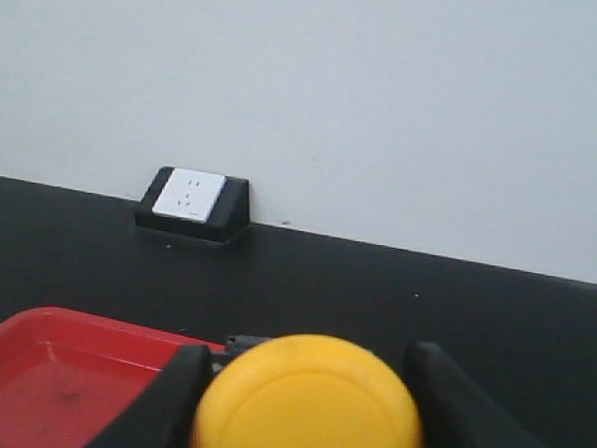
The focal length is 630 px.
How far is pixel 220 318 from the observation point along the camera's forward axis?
71.1 cm

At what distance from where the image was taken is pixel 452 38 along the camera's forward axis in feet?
2.560

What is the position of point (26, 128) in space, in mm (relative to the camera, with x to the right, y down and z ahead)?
(-451, -159, 1062)

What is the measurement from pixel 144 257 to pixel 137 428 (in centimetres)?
78.1

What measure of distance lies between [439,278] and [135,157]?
0.511 metres

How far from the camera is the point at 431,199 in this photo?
0.864 m

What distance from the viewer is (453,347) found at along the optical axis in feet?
2.214

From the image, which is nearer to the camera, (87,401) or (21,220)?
(87,401)

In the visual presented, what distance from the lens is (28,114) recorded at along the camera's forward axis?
3.440 feet

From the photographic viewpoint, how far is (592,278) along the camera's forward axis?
82.9cm

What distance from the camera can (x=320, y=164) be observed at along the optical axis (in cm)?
90.1

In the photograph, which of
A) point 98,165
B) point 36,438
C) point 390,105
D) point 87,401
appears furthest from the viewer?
point 98,165

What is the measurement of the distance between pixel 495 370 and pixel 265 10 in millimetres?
538

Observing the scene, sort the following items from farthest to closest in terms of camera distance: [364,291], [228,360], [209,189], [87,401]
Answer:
[209,189]
[364,291]
[87,401]
[228,360]

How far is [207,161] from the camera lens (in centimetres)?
96.4

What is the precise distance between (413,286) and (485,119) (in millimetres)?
231

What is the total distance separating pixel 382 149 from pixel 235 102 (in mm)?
223

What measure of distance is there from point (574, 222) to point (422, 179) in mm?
200

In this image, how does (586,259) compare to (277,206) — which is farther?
(277,206)

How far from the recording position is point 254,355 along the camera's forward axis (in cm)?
10.4

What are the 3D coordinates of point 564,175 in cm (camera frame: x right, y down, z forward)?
(33.4, -6.1, 79.4)

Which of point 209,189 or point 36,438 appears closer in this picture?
point 36,438

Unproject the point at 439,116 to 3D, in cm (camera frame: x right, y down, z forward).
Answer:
(18.2, -13.9, 81.9)
